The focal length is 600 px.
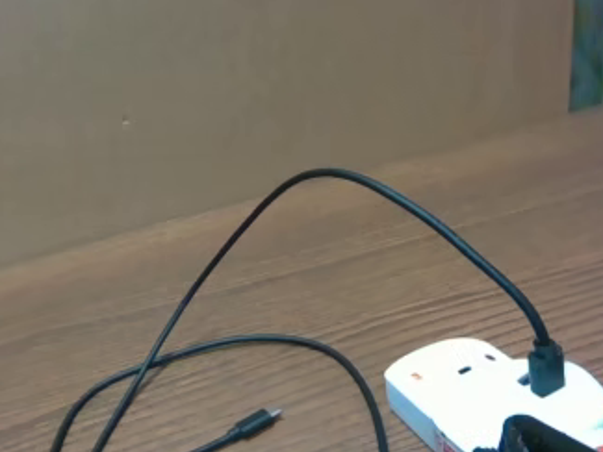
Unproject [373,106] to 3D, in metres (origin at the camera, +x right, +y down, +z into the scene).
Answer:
(0.071, -0.123, 0.639)

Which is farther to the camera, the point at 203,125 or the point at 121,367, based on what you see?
the point at 203,125

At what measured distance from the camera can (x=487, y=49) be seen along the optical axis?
0.650 meters

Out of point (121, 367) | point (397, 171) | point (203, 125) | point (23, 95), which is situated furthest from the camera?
point (397, 171)

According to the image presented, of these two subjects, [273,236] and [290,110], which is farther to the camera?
[290,110]

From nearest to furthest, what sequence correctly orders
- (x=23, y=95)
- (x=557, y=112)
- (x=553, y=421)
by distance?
(x=553, y=421), (x=23, y=95), (x=557, y=112)

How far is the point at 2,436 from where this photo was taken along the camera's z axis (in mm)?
366

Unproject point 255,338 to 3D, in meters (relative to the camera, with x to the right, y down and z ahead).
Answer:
(-0.034, 0.079, 0.421)

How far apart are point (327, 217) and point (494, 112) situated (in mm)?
238

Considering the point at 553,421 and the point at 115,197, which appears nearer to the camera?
the point at 553,421

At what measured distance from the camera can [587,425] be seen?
262mm

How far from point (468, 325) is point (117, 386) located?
235 millimetres

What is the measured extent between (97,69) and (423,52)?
1.068ft

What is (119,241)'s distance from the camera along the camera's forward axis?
1.968ft

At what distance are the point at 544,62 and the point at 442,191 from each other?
0.675ft

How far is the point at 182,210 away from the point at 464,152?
29.9 cm

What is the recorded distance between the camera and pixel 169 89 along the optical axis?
0.573 metres

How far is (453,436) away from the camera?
0.292 m

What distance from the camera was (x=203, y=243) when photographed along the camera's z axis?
56.7 centimetres

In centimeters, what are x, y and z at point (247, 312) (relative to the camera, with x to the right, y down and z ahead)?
(-4.2, 6.5, 45.4)

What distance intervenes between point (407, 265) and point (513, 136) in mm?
271

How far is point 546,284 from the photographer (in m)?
0.435

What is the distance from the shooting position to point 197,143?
0.601m
